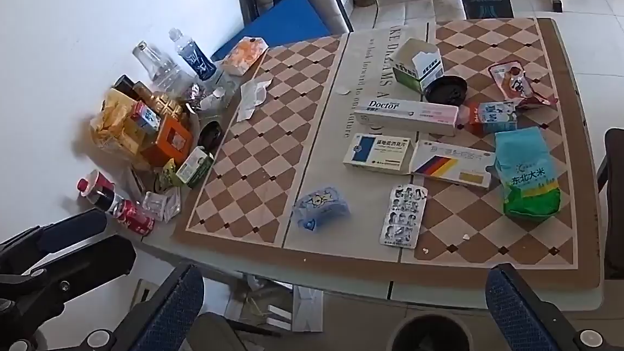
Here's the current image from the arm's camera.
- A person faces the camera. To push the crumpled tissue toward the blister pack, which way should they slide it, their right or left?
= left
- Suppose someone mistakenly exchanged the positions of the blister pack and the crumpled tissue. Would the crumpled tissue end up on the left or right of the blister pack from this camera's view?
= right
- Should a planner that only sees the right half of the picture be able to grasp the green-blue rice bag near x=528, y=175?
= yes
- If the camera moved only as far as the blister pack is away, would it still fall short of the crumpled tissue?
= yes
